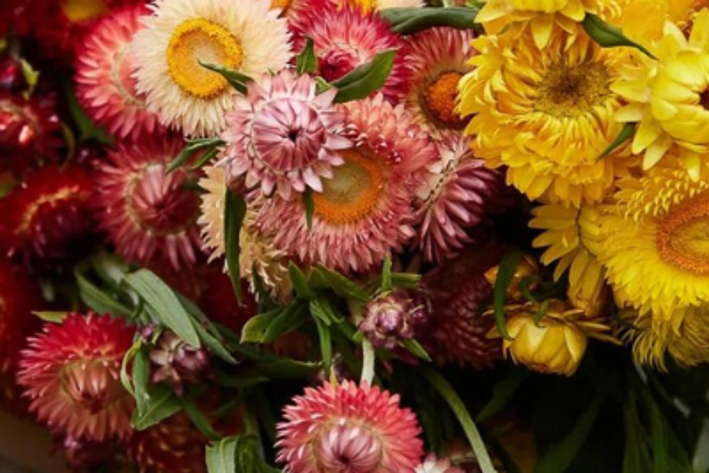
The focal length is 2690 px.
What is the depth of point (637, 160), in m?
0.63
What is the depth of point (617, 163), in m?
0.63
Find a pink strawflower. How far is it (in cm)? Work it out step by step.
Location: (355, 195)
Opposite edges: (296, 261), (417, 124)
Size in pixels = √((417 - 296)² + (261 - 124)²) = 183 px
Actual size ≈ 4.3 cm
Distance from the camera = focal length · actual size / size in pixels = 2690 · 4.3 / 183 = 63.2 cm
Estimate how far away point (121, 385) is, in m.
0.67
